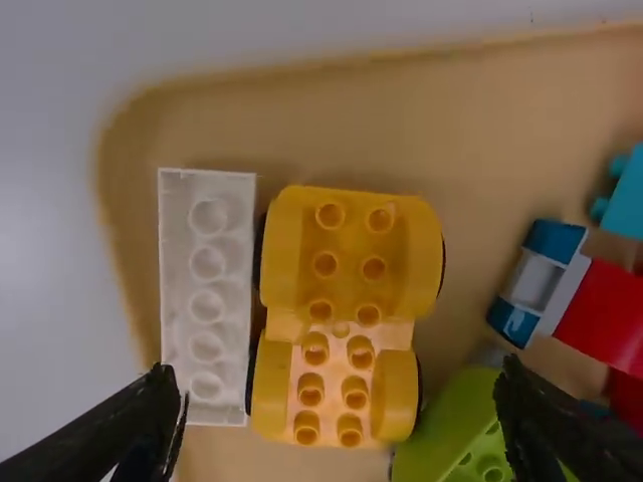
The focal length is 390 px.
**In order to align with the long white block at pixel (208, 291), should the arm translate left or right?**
left

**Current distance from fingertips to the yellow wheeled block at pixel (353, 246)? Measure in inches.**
1.9

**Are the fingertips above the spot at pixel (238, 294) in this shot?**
no

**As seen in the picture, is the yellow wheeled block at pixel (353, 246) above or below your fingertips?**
above

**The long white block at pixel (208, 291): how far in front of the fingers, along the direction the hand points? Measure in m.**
0.047

